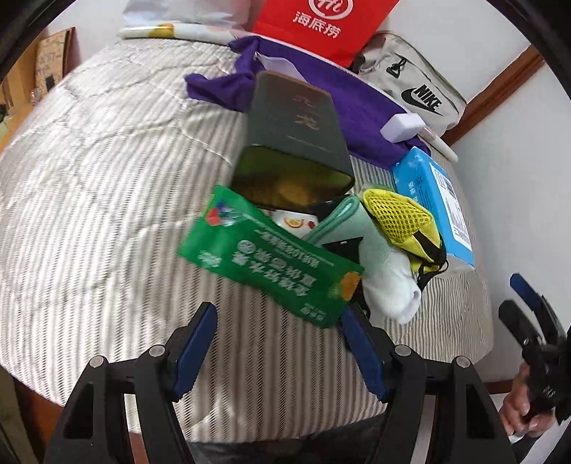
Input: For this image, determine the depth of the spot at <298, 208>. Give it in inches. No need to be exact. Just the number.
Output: 7
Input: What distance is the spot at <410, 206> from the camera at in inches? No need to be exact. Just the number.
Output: 5
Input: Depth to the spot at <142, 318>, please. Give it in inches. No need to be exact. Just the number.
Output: 4
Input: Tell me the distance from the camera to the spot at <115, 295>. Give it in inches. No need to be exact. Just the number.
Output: 4
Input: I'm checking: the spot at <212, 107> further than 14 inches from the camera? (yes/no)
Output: No
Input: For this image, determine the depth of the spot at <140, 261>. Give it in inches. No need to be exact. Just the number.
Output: 5
